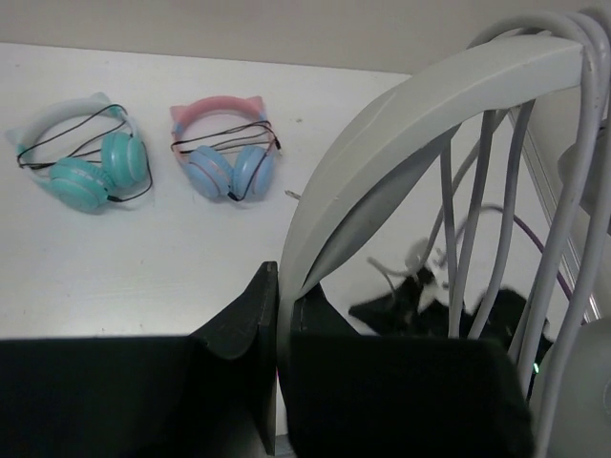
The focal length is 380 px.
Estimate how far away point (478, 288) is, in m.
0.697
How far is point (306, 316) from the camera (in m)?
0.093
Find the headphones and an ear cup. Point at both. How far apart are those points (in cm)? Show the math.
Headphones: pixel (83, 185), depth ≈ 53.8 cm
Ear cup: pixel (208, 171), depth ≈ 58.7 cm
Offset in the image plane ≈ 17.2 cm
Depth offset = 58.7 − 53.8 = 4.9 cm
Distance = √(offset in the image plane² + depth offset²) = √(17.2² + 4.9²) = 17.9 cm
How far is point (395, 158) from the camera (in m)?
0.088
